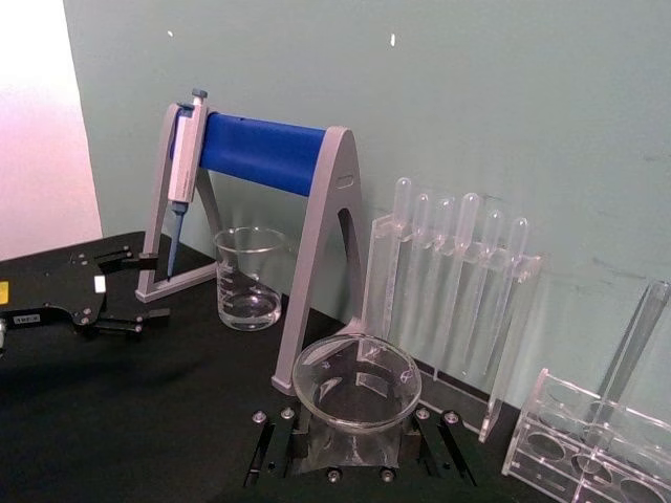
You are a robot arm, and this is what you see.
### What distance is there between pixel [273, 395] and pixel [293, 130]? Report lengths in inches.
approx. 11.0 inches

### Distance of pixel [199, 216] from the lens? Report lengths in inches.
approx. 29.4 inches

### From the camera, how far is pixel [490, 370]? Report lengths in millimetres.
approx. 451 millimetres

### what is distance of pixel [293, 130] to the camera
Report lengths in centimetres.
approx. 42.7 centimetres

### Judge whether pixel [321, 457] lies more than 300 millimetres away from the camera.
no

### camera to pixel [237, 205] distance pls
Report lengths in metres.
approx. 0.677 metres

